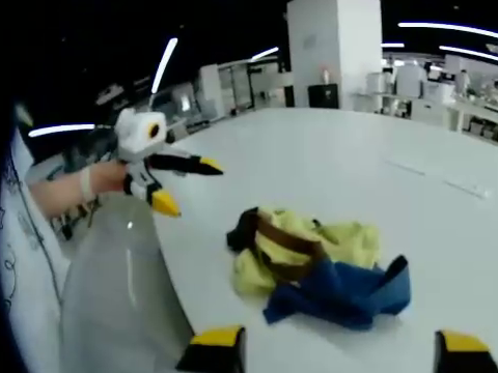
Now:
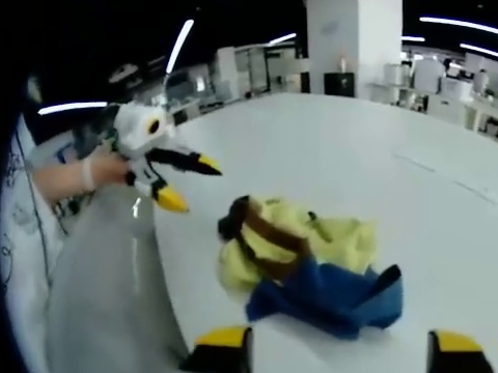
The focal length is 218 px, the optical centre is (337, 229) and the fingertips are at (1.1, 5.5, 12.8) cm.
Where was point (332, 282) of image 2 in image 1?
[346, 277]
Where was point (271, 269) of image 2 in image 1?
[285, 274]
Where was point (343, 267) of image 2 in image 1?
[353, 264]
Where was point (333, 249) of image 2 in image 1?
[341, 249]
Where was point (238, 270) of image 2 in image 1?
[253, 278]
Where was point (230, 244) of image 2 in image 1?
[243, 254]
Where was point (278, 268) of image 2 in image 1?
[293, 271]
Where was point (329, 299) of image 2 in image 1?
[345, 293]
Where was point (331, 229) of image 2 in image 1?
[336, 233]
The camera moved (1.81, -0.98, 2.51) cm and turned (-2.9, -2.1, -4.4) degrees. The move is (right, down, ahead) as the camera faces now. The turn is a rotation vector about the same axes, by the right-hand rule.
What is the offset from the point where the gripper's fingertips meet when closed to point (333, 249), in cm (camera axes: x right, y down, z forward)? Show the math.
Same point in image 1: (341, 249)
Lens distortion: small
Corrected for the turn = (341, 249) rotated by (2.9, 2.1, 4.4) degrees = (348, 238)
Shift in x = 348 - 333 = 15 px
Pixels from centre = 348 - 337 = 11 px
Depth = (focal length * move right - pixels from centre * move ahead) / shift = (218 * 1.81 - 11 * 2.51) / 15 = (394.58 - 27.61) / 15 = 366.97 / 15 = 24.5 cm
Right of the camera = (x - centre x) * depth / focal length = (333 - 337) * 24.5 / 218 = -0.4 cm
Down from the camera = (y - centre y) * depth / focal length = (249 - 229) * 24.5 / 218 = 2.2 cm
Offset = (right, down, depth) - fingertips = (-0.4, 2.2, 24.5) - (1.1, 5.5, 12.8) = (-1.5, -3.3, 11.7) cm
Is that point where the fingertips would close? no
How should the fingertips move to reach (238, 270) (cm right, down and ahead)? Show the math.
Same point in image 1: (253, 278)
Lens distortion: too large to triangulate
Depth: about 24.1 cm
Right of the camera: about -11.9 cm
Down from the camera: about 5.0 cm
Offset = (right, down, depth) - fingertips = (-11.9, 5.0, 24.1) - (1.1, 5.5, 12.8) = (-13.0, -0.5, 11.3) cm
Is that point where the fingertips would close? no
